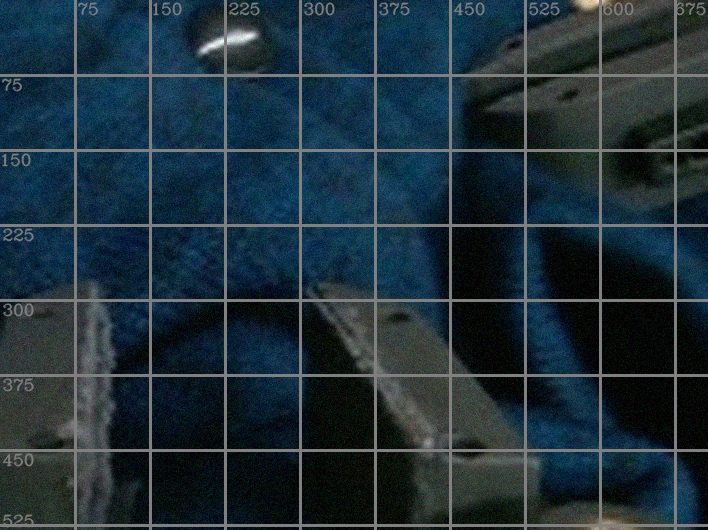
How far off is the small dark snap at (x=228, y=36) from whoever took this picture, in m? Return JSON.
{"result_m": 0.134}
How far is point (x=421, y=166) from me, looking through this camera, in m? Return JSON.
{"result_m": 0.150}
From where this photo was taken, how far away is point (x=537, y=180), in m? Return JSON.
{"result_m": 0.165}
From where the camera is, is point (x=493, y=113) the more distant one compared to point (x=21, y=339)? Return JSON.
{"result": true}
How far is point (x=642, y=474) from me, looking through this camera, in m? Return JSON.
{"result_m": 0.132}
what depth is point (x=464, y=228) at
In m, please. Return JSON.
{"result_m": 0.160}
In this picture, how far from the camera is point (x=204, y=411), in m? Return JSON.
{"result_m": 0.098}
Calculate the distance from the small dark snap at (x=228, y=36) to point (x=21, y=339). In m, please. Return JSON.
{"result_m": 0.064}
